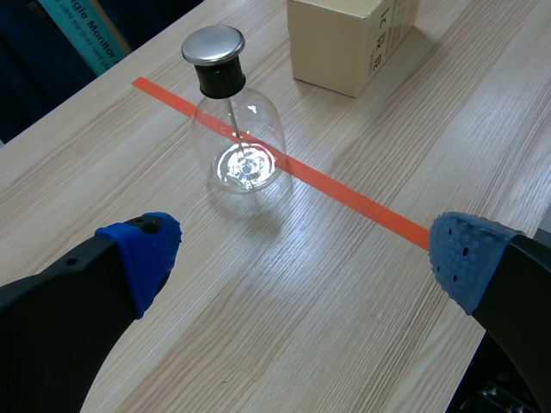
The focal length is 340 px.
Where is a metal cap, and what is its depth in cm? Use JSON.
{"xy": [215, 45], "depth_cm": 25.7}
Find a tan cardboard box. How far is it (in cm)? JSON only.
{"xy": [343, 39], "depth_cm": 37.0}
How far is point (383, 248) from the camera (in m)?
0.319
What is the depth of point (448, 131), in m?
0.379
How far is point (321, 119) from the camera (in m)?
0.414
